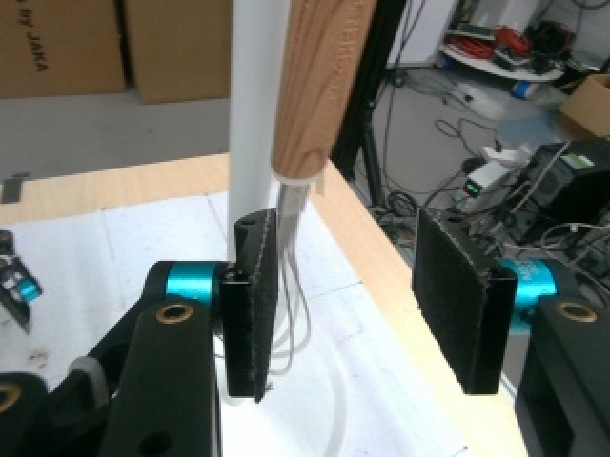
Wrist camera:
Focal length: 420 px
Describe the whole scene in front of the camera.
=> A black gripper with teal parts is open over a wooden table covered with white paper. A whisk-like utensil with a wooden handle stands upright beside a white vertical post. Cardboard boxes are in the background, and tangled cables and equipment lie on the grey floor to the right.
How far away does point (527,54) sit from the point where this was shot? No need to be exact.
=> 2.4m
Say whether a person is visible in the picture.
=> No, nobody is visible.
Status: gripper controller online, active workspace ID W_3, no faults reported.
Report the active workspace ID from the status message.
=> The active workspace ID is W_3.
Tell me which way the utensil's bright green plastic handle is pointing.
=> The utensil's handle is brown wood, not bright green plastic, and it points upward.
Depth of point (424,195) from the viewer? No need to be exact.
=> 1.7m
